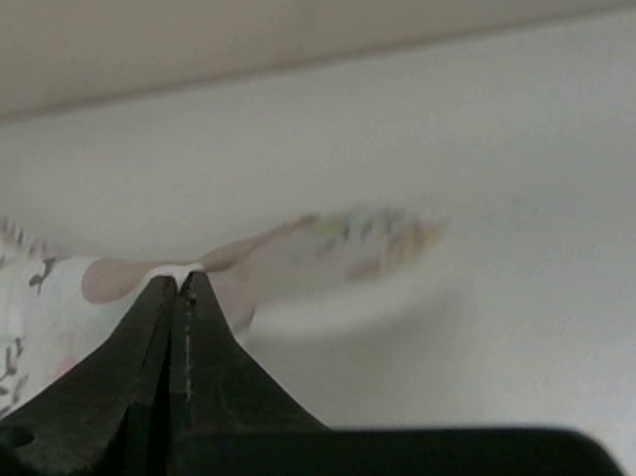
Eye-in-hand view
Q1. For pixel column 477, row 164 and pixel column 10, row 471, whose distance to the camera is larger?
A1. pixel column 477, row 164

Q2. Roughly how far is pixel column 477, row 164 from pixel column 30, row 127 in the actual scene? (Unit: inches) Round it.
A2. about 17 inches

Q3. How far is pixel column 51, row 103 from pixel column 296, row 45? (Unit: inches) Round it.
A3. about 10 inches

